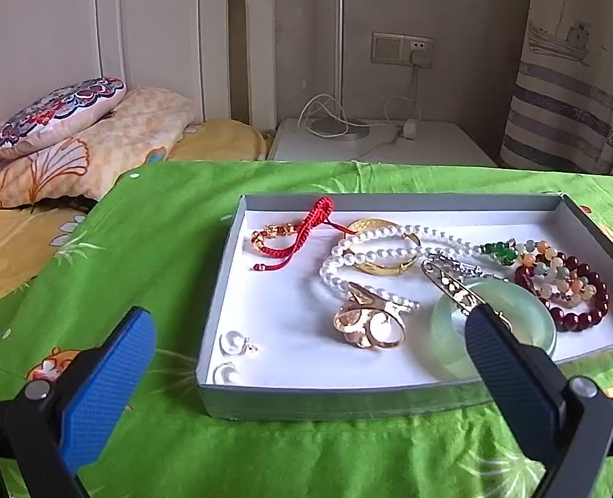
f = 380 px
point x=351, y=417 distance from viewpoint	16.4cm
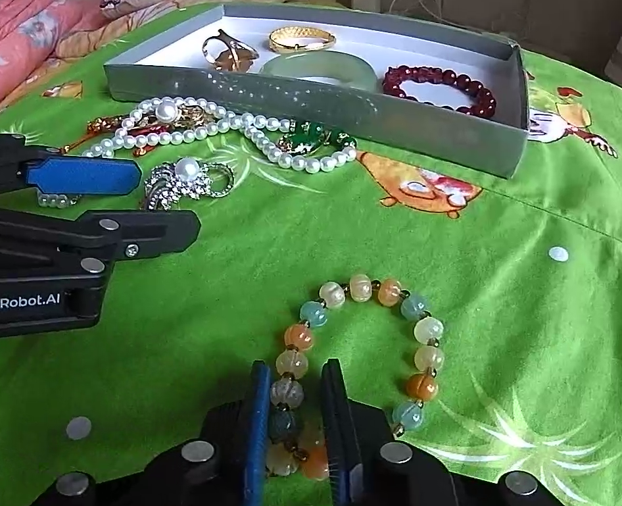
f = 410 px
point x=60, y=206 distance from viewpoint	19.1cm
